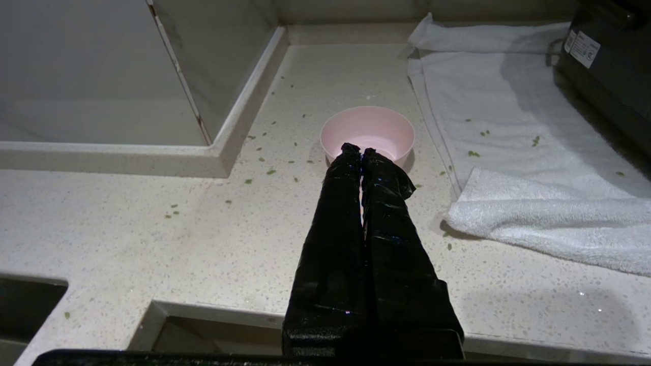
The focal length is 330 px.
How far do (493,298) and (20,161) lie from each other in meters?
0.64

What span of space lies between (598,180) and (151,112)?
1.709 feet

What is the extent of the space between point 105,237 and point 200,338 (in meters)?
0.16

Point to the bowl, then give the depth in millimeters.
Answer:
(377, 124), 457 millimeters

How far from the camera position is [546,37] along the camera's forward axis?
58.9 centimetres

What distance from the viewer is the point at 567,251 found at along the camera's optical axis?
325 mm

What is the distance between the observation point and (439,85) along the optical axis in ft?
1.78

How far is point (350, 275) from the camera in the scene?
3.23 inches

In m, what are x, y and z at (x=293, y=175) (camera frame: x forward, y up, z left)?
(0.435, 0.019, 0.040)

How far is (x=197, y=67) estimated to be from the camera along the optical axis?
37.8cm

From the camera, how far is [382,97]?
1.781 ft

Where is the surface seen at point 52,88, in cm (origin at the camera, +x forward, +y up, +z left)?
(38.8, 11.9, 31.5)

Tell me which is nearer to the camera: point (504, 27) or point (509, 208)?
point (509, 208)

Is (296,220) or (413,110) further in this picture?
(413,110)

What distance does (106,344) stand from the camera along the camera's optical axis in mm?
304

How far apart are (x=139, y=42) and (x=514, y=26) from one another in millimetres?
634

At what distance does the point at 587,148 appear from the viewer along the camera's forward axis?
415 millimetres

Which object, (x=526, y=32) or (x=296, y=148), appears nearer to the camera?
(x=296, y=148)
